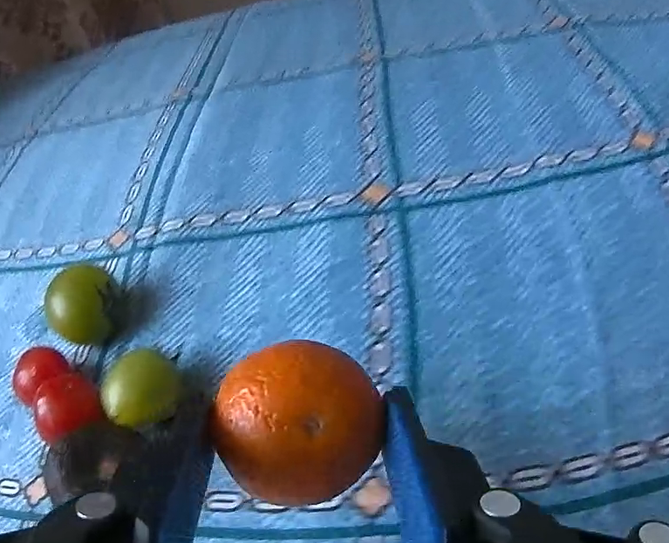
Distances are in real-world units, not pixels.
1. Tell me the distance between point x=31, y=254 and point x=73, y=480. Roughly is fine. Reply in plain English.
The distance is about 6 in.
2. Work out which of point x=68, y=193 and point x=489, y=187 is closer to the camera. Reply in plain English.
The nearer one is point x=489, y=187.
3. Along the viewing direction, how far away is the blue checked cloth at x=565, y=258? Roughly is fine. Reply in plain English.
It's 7 in away.
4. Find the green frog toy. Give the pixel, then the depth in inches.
I can't spot any green frog toy.
